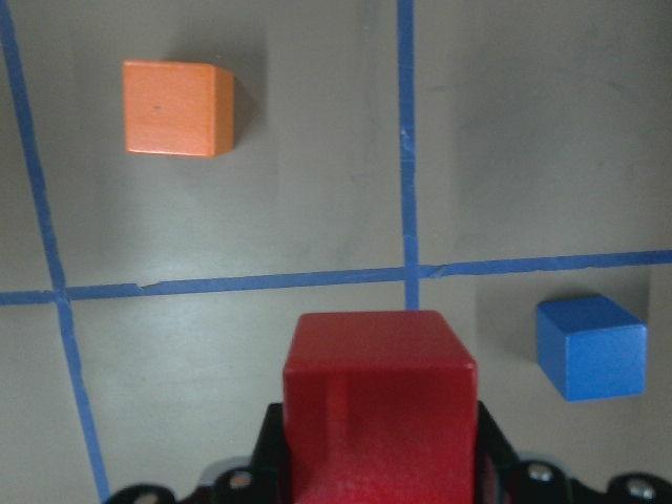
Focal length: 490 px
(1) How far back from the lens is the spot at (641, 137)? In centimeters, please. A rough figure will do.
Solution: 31 cm
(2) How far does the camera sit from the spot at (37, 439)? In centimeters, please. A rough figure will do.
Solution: 38 cm
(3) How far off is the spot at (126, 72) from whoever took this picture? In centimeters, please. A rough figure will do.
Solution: 26 cm
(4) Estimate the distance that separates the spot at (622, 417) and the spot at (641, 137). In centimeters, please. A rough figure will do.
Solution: 21 cm
